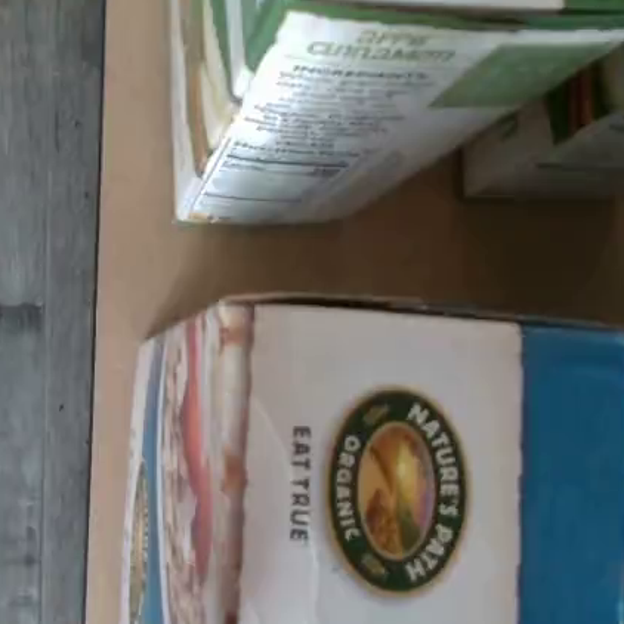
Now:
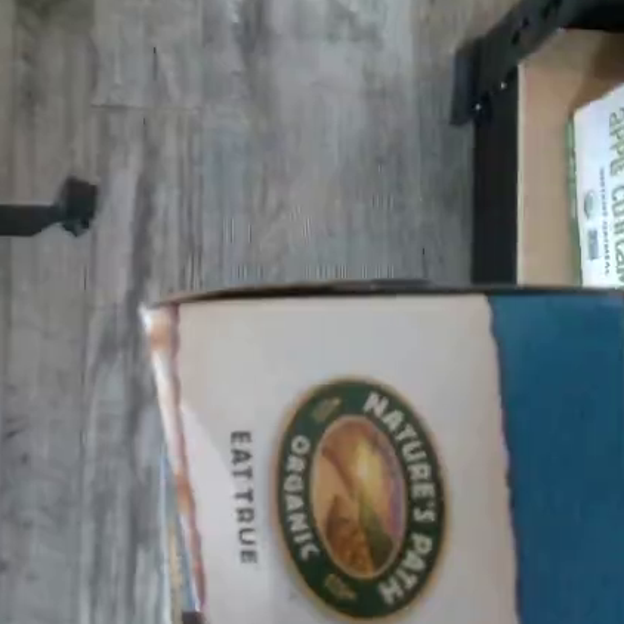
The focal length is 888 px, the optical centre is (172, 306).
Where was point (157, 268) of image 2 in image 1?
out of view
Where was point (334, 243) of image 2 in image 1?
out of view
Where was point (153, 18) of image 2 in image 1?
out of view
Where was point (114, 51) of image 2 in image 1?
out of view
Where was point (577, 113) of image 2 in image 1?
out of view
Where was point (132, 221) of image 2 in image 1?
out of view
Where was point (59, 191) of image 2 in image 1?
out of view
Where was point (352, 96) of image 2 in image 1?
out of view
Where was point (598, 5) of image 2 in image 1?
out of view
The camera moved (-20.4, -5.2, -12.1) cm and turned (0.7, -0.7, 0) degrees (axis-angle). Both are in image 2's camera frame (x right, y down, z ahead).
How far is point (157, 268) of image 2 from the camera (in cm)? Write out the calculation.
Same point in image 1: out of view, so can't triangulate
Estimated depth ≈ 54.1 cm
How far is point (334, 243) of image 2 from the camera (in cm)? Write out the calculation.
Same point in image 1: out of view, so can't triangulate
Estimated depth ≈ 54.6 cm
